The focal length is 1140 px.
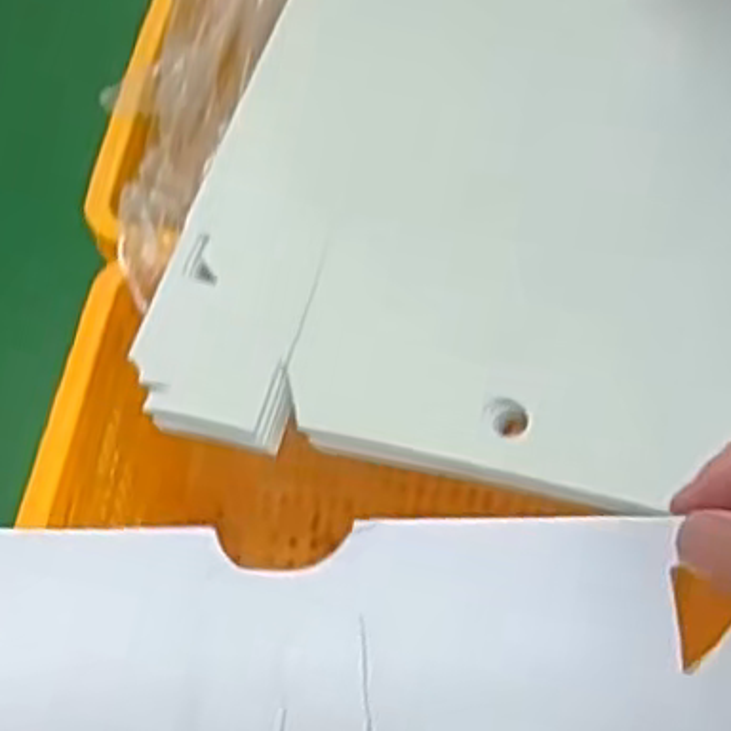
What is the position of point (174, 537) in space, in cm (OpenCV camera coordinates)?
(-5.0, 4.5, 29.3)

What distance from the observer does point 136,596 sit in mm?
284

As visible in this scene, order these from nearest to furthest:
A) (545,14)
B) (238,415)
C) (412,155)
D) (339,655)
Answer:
(339,655) → (238,415) → (412,155) → (545,14)

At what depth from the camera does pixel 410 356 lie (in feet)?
2.611

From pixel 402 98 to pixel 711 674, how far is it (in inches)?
30.34

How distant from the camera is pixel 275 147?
0.914 metres

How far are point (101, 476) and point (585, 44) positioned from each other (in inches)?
23.34

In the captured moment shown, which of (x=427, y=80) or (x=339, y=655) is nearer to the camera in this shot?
(x=339, y=655)

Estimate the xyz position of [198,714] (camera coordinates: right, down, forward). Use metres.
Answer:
(-0.040, 0.084, 0.271)

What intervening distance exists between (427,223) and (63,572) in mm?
643

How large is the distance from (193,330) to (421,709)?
537 mm

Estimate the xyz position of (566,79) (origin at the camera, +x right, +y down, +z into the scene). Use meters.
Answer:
(0.180, -0.258, 1.036)

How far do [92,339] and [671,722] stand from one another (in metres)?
0.591

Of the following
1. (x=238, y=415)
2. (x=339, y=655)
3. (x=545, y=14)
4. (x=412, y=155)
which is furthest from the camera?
(x=545, y=14)

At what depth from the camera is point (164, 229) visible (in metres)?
0.846

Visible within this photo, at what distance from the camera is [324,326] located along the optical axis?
796 millimetres

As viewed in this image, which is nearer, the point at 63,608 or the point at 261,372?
the point at 63,608

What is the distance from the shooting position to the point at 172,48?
100.4 cm

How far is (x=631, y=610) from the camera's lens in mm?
289

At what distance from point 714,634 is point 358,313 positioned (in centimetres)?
54.4

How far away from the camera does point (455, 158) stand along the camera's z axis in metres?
0.952

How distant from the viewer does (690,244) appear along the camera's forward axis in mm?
908
